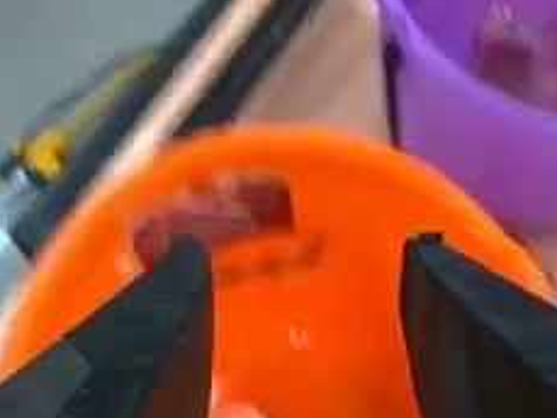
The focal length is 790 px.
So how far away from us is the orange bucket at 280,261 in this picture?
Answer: I'd estimate 329mm.
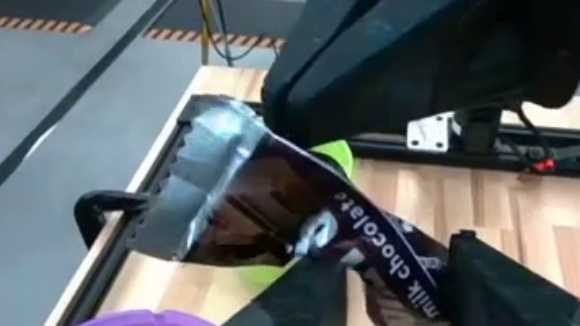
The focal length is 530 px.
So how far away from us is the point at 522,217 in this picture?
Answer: I'd estimate 572mm.
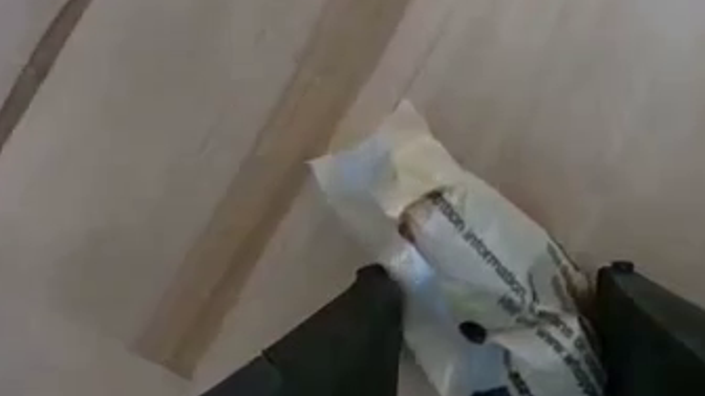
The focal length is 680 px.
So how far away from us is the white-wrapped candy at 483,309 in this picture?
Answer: I'd estimate 95mm.
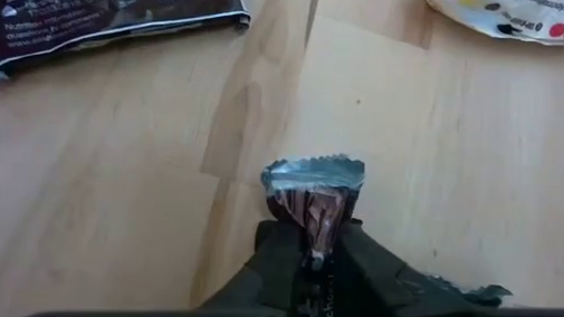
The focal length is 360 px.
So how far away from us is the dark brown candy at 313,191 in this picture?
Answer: I'd estimate 99mm.
